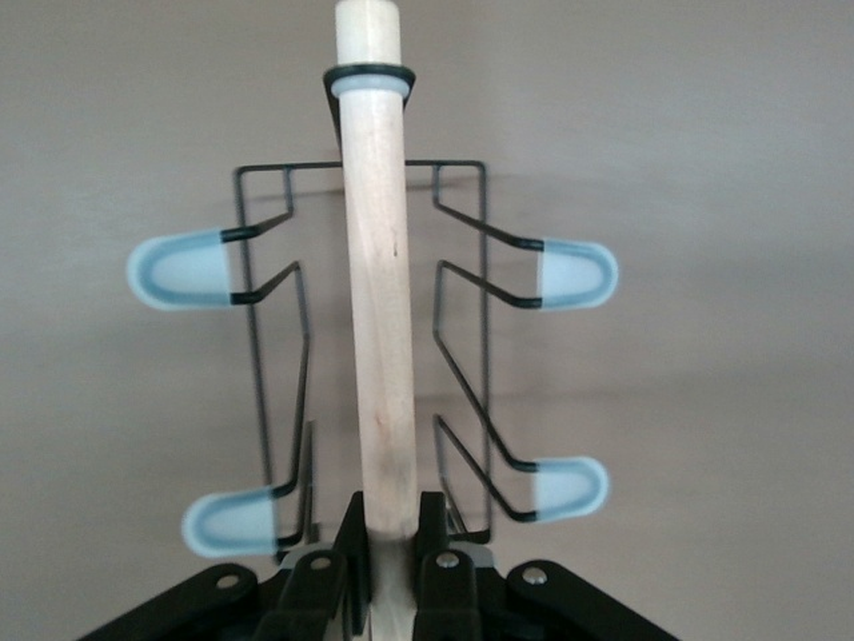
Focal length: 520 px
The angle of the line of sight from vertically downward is 8°.
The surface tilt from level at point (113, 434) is 0°.
